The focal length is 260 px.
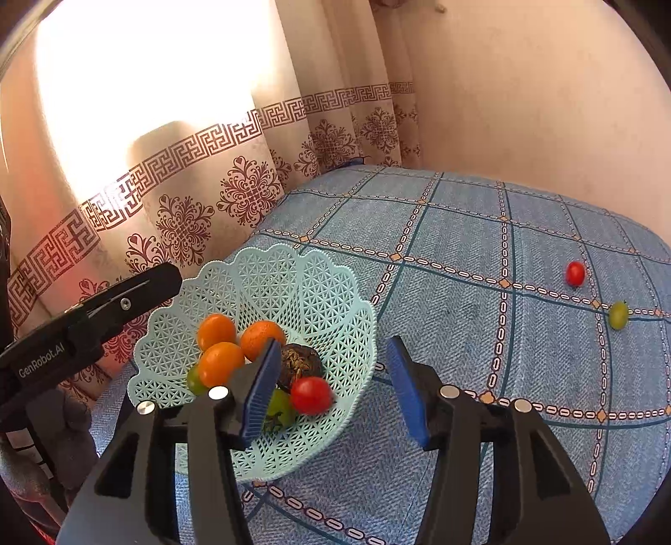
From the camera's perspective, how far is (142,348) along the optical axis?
186 mm

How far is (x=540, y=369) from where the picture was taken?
154mm

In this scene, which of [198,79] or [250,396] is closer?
[250,396]

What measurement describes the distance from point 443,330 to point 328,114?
536mm

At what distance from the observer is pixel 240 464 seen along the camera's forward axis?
129mm

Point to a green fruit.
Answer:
[619,315]

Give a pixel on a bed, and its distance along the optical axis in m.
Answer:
[482, 251], 0.264 m

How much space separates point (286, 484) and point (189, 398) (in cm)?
11.4

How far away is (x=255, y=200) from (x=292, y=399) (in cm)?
36.1

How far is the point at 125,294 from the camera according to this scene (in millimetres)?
87

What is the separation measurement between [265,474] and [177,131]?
17.93 inches

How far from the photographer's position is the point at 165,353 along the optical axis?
20.5 centimetres

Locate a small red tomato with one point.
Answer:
[575, 273]

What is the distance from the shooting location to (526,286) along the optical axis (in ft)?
0.704

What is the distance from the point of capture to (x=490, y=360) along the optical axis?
176 millimetres

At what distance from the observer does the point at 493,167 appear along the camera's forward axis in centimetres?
83.0

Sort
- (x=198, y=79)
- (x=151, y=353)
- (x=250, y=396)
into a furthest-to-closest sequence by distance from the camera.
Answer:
1. (x=198, y=79)
2. (x=151, y=353)
3. (x=250, y=396)

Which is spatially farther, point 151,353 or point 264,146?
point 264,146

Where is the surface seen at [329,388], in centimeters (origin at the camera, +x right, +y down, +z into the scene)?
(-0.2, 7.4, 16.2)

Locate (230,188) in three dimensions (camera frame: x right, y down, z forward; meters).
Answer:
(-0.174, -0.152, 0.400)
